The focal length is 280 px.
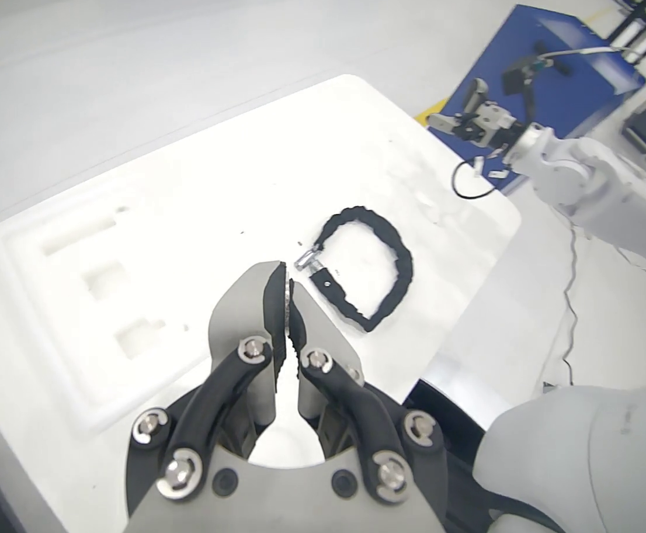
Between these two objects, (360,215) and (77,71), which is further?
(77,71)

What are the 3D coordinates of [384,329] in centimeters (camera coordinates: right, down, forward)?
(10.0, 10.3, 46.4)

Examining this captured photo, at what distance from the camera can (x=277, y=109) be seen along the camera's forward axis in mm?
636

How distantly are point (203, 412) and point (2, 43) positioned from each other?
93.91 inches

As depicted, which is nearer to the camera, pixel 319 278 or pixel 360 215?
pixel 319 278

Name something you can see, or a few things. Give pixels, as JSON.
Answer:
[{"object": "key", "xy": [288, 301]}]

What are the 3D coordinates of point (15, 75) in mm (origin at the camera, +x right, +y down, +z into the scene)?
(-1511, -969, 1130)

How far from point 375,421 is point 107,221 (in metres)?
0.435

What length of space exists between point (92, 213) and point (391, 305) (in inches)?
18.43

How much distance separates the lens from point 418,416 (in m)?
0.077

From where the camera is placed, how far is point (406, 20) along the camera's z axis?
8.760 ft

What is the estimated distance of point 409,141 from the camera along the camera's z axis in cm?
73.2

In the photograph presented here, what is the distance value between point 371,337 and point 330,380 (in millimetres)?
387

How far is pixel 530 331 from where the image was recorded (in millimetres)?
1414

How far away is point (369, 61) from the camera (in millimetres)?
2125

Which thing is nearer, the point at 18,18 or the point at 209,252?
the point at 209,252

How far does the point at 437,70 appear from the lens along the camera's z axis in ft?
7.755

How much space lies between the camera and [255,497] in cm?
5.2
